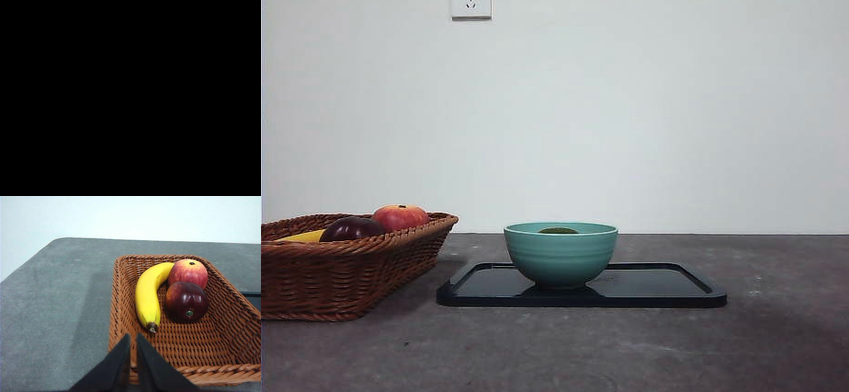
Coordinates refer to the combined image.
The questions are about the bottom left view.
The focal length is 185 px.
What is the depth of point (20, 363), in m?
0.23
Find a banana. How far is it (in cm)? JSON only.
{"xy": [148, 296], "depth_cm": 29.2}
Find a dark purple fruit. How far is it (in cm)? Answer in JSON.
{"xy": [186, 300], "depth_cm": 26.9}
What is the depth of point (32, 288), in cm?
38.5
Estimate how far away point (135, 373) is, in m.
0.17
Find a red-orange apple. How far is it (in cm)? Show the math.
Location: (188, 272)
Edges: (170, 271), (207, 274)
Span in pixels = √((207 − 170)² + (274 − 271)²) = 37 px
Real span ≈ 6.5 cm
Depth = focal length × real span / span in pixels = 185 × 6.5 / 37 = 32.5 cm
